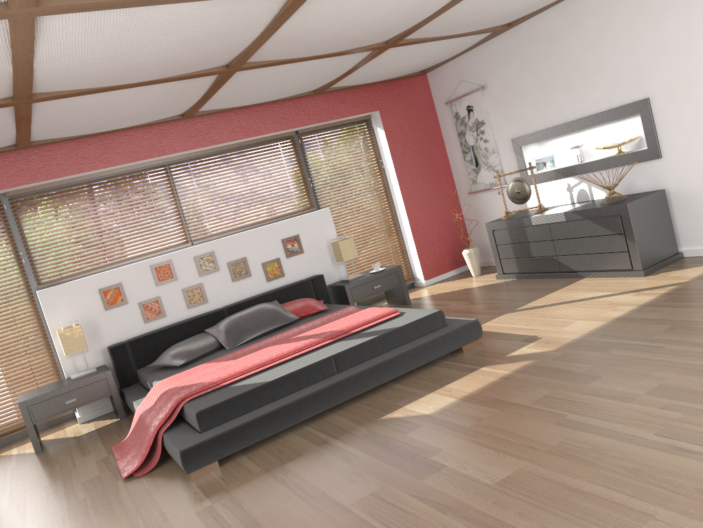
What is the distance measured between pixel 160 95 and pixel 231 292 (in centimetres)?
214

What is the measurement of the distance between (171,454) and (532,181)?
450 cm

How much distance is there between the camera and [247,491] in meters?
3.01

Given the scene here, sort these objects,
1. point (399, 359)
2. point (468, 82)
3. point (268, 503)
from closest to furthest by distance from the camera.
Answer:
point (268, 503), point (399, 359), point (468, 82)

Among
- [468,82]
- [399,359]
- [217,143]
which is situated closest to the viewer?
[399,359]

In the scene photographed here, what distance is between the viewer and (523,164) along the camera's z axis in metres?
6.38

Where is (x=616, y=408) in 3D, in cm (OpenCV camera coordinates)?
(121, 66, 278)

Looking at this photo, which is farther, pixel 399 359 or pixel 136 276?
pixel 136 276

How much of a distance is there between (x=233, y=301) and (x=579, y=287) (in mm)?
3202

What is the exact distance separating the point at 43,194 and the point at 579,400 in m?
4.83

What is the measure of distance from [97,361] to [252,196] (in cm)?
222

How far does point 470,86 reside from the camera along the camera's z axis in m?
6.73

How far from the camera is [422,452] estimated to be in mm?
2891

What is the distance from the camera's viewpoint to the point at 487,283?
20.8 ft

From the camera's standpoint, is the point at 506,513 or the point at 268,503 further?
the point at 268,503

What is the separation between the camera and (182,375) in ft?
14.5

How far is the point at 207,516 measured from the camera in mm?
2858

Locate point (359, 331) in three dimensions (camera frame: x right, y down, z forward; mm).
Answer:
(57, 483, 4391)

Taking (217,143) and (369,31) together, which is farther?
(217,143)

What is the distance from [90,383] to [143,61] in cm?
273

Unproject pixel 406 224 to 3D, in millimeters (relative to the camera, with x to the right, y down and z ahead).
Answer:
(648, -463, 7144)

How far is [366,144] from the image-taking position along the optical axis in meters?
7.06

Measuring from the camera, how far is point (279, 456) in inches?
131
